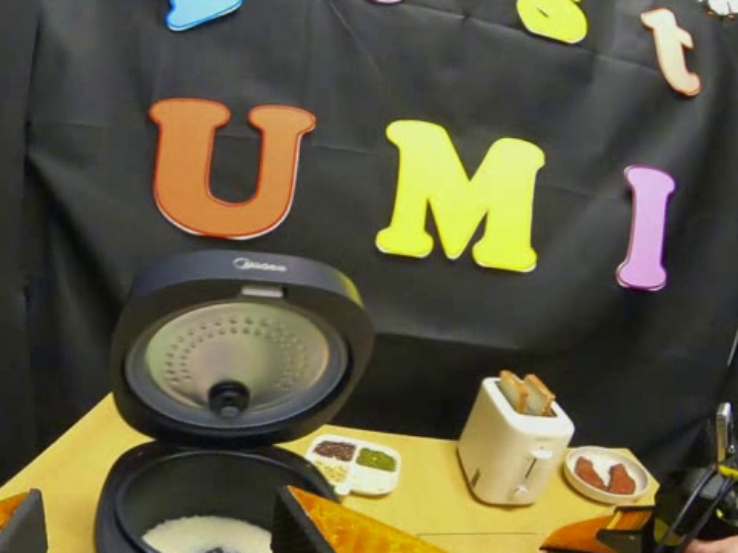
3D dist point (x=359, y=42) to point (x=466, y=374) (mm) = 778
farther item, point (x=243, y=324) vs point (x=466, y=374) = point (x=466, y=374)
depth to point (x=206, y=476) (mm) = 454
range to point (x=580, y=132) (mm) = 981
